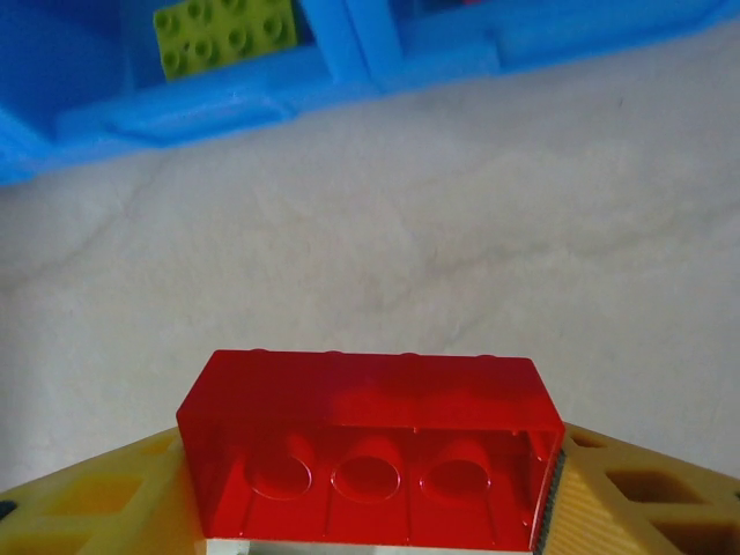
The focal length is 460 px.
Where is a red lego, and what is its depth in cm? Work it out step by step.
Position in the image: (332, 448)
Endpoints: (183, 440), (556, 455)
Size in the image = sqrt((556 - 183)**2 + (455 - 440)**2) = 373 px
Physical size ~ 6.6 cm
Distance = focal length * physical size / size in the image = 460 * 6.6 / 373 = 8.1 cm
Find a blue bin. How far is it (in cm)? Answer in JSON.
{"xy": [86, 93], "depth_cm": 20.2}
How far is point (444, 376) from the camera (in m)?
0.085
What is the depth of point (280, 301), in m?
0.236
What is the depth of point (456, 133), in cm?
20.3
